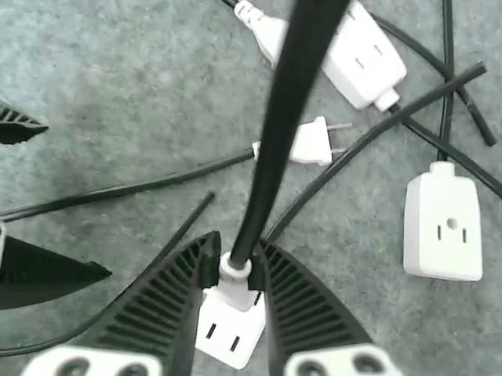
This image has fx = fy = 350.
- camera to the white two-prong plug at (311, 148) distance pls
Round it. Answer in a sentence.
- The white two-prong plug at (311, 148) lies at roughly 7 inches from the camera.
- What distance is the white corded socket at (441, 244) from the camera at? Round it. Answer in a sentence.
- From the look of it, the white corded socket at (441, 244) is 6 inches from the camera.
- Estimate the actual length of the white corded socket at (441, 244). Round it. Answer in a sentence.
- A ruler laid along the white corded socket at (441, 244) would read about 2 inches.
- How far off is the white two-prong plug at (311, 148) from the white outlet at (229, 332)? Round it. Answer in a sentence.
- In the real scene, the white outlet at (229, 332) and the white two-prong plug at (311, 148) are separated by 4 inches, point to point.
